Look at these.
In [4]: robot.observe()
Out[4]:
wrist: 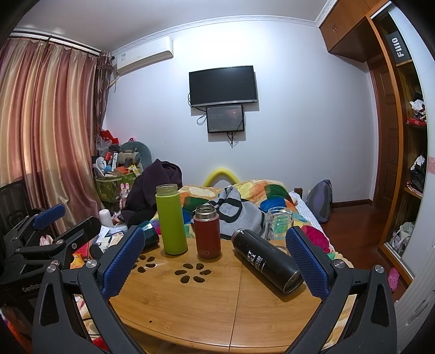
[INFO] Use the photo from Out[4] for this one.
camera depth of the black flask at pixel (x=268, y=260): 0.3 meters
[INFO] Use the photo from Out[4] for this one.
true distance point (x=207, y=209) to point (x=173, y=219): 0.1 meters
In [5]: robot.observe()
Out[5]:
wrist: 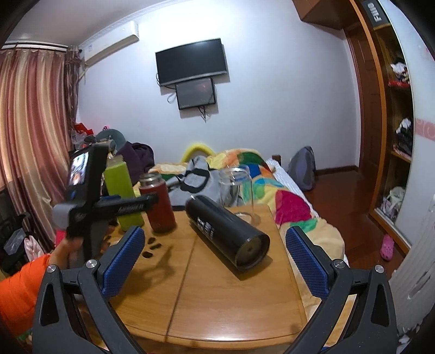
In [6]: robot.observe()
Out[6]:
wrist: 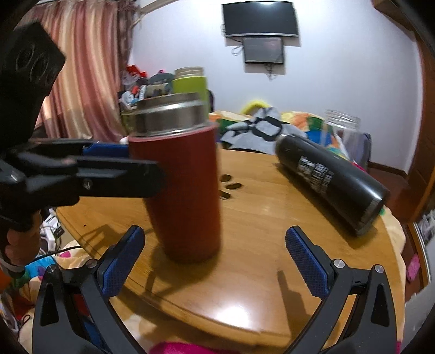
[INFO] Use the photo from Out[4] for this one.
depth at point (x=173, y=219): 0.4 meters
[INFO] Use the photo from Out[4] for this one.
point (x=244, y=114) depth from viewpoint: 1.8 meters
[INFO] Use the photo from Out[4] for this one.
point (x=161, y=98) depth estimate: 1.9 meters
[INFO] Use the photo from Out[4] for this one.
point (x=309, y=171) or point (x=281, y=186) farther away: point (x=309, y=171)
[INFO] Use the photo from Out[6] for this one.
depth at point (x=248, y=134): 0.5 meters
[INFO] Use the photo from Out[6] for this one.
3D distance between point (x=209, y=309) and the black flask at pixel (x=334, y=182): 0.2 meters
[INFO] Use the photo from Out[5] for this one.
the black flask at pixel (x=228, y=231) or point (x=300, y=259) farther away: the black flask at pixel (x=228, y=231)
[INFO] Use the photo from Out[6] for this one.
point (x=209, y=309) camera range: 0.1 meters
